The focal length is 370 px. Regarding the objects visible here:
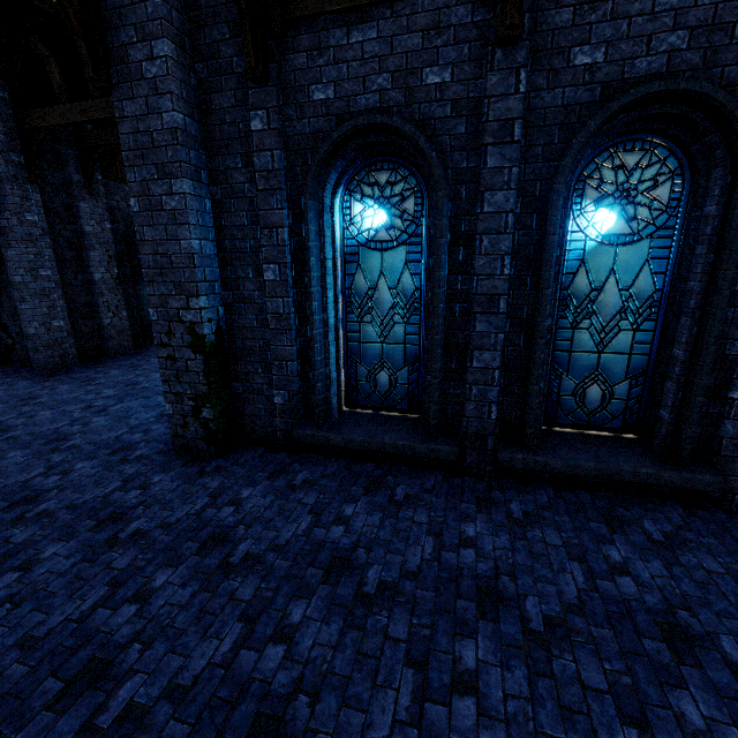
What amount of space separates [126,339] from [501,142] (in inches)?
548

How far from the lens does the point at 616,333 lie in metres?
4.86

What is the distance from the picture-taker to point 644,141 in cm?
426

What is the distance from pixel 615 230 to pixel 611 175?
2.06 ft

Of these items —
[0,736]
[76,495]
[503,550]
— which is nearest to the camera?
[0,736]

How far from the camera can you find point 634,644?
9.98ft

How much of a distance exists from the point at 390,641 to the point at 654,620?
2.33 meters

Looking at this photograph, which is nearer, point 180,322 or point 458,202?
point 458,202

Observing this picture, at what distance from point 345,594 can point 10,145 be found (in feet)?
45.2

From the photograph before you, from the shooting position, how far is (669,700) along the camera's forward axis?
2.65 metres

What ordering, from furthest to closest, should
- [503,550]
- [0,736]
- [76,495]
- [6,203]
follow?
[6,203], [76,495], [503,550], [0,736]

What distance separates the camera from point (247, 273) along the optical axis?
5.59m

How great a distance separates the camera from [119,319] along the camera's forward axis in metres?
13.1

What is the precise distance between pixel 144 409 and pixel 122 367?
14.8 feet

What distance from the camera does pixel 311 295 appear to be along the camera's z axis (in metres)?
5.11

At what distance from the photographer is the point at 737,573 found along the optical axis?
371cm

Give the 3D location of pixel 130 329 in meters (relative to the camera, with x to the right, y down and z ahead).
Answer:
(-8.97, -1.50, 13.90)

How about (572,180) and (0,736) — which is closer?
(0,736)

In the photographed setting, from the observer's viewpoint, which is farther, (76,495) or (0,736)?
(76,495)

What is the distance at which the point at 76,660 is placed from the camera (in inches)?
117

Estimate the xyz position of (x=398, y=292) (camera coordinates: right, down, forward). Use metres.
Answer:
(0.43, -1.13, 5.46)

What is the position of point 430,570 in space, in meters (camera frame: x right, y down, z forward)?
(0.63, 2.07, 3.80)

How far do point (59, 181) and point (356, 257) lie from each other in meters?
11.6
